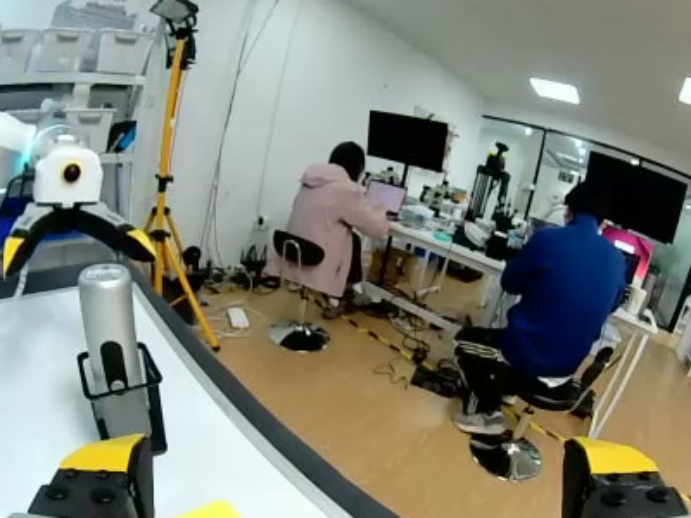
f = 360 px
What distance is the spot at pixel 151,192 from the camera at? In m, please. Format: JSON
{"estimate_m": 2.20}
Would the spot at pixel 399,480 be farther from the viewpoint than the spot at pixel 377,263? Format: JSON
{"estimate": false}
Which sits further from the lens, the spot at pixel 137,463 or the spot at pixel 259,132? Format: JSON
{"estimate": "spot at pixel 259,132"}
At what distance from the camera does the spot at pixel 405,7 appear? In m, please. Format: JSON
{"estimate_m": 2.90}
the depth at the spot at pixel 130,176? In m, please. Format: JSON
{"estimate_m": 1.86}
